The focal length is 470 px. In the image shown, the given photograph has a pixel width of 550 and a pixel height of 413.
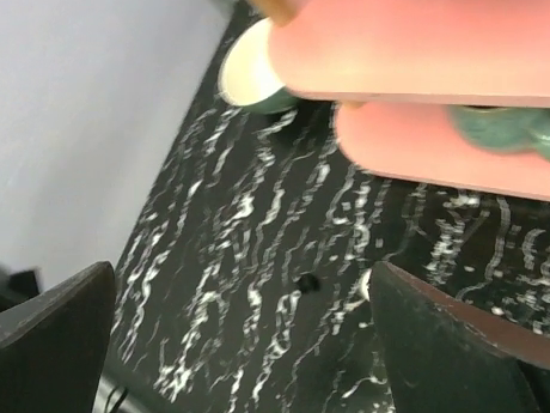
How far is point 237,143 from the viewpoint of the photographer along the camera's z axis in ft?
2.483

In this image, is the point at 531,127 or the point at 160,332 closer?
the point at 531,127

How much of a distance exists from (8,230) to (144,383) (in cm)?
32.3

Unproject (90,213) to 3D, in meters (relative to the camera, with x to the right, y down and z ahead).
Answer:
(-0.328, 0.013, 0.811)

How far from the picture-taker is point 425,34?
38.0cm

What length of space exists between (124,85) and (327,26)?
48.2 cm

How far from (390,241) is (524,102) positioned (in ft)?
0.821

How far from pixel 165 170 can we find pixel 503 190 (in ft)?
1.844

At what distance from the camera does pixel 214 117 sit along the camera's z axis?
815mm

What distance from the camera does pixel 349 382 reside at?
0.508m

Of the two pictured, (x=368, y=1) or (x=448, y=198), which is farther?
(x=448, y=198)

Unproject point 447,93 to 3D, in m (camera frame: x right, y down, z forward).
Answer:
(0.126, -0.082, 0.351)

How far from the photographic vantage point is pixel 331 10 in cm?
45.2

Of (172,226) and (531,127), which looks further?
(172,226)

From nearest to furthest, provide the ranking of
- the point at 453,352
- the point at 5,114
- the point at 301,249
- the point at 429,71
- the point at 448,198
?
1. the point at 453,352
2. the point at 429,71
3. the point at 448,198
4. the point at 301,249
5. the point at 5,114

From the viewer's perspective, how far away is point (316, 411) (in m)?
0.517

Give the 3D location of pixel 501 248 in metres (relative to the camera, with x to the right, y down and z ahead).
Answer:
(0.223, 0.042, 0.475)

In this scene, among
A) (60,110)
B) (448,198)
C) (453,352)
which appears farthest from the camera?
(60,110)

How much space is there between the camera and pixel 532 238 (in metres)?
0.463

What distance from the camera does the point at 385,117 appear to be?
0.576 m

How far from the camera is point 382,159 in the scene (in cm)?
56.1

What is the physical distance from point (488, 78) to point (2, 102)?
651 millimetres

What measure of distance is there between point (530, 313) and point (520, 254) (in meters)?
0.056
